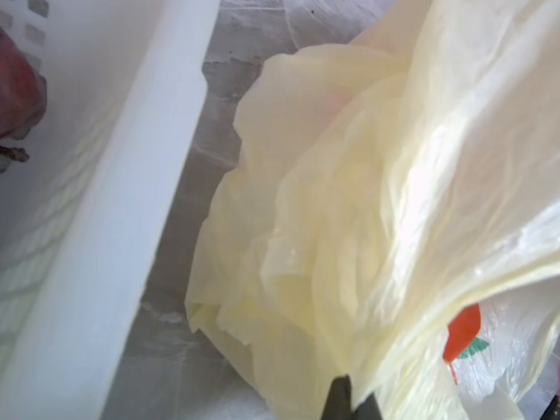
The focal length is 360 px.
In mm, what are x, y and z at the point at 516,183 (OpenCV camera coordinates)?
(53, -5, 73)

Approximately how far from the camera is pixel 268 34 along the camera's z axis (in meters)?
0.27

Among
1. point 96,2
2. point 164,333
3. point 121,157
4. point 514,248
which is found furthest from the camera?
point 164,333

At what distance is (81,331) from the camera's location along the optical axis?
83mm

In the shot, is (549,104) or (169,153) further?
(169,153)

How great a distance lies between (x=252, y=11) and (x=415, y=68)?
0.22 m

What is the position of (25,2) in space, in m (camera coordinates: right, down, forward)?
(-0.088, -0.070, 0.148)

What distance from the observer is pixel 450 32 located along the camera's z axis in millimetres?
78

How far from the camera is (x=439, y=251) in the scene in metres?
0.08

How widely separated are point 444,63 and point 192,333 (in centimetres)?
16.5

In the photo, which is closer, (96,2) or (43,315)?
(43,315)

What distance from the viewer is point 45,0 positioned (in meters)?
0.15

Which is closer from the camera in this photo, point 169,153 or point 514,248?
point 514,248

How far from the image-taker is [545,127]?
7.2cm

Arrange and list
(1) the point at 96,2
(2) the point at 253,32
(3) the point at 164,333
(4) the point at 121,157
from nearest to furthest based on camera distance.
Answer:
1. (4) the point at 121,157
2. (1) the point at 96,2
3. (3) the point at 164,333
4. (2) the point at 253,32

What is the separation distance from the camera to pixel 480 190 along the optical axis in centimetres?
7.7

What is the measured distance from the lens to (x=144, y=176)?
3.82 inches

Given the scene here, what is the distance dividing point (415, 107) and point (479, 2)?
0.095 ft

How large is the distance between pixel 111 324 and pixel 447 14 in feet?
0.32

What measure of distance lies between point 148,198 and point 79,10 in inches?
3.50

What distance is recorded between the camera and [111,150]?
9.5 cm

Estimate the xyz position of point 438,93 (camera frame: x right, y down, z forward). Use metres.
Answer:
(0.036, -0.025, 0.077)
